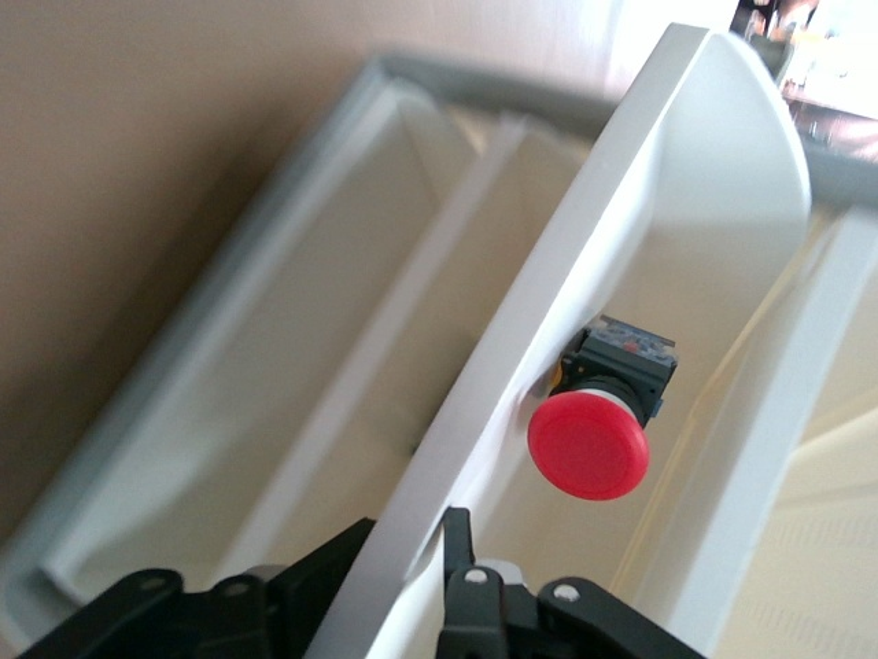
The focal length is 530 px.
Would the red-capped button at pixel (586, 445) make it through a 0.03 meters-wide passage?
No.
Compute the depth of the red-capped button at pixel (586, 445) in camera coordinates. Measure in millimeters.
Approx. 179 millimeters.
